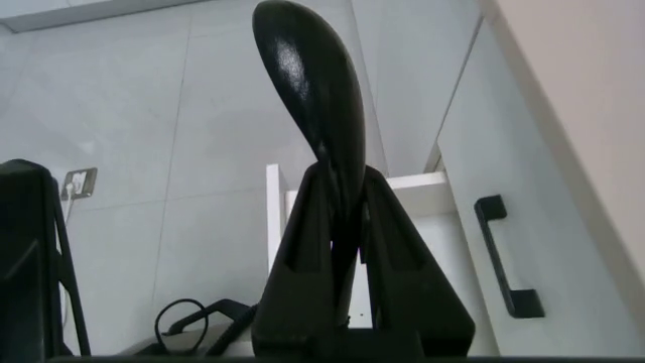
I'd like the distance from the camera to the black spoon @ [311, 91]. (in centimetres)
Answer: ~9.8cm.
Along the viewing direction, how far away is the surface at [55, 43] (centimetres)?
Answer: ~155.3cm.
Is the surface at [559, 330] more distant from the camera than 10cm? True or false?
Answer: True.
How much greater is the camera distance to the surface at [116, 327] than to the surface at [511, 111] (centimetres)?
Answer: ~70.9cm.
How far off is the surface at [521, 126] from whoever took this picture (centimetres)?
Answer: ~22.9cm.
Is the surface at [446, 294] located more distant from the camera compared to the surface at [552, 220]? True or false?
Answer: False.
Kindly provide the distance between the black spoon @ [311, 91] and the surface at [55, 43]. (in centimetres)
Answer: ~203.1cm.
